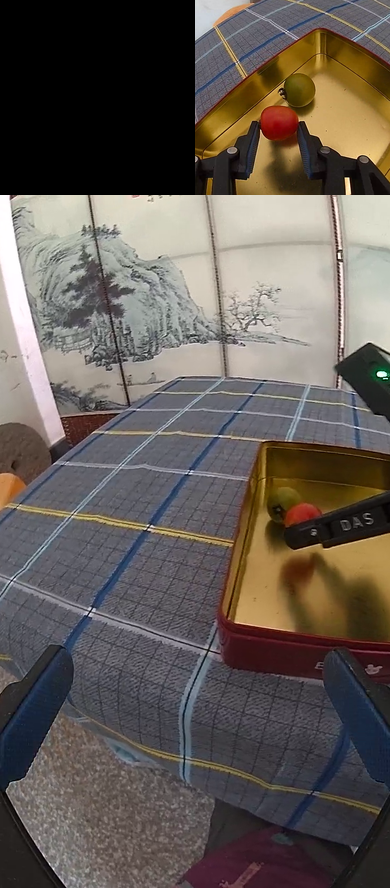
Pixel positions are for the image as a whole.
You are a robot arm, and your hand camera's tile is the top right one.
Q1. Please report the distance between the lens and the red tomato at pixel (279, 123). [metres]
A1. 0.108 metres

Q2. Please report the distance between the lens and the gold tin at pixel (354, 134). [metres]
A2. 0.123 metres

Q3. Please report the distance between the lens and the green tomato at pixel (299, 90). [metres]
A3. 0.131 metres

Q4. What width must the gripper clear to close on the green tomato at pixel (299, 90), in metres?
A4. 0.035 metres

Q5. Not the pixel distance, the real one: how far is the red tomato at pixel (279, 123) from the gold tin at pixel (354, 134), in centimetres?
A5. 8.6 centimetres

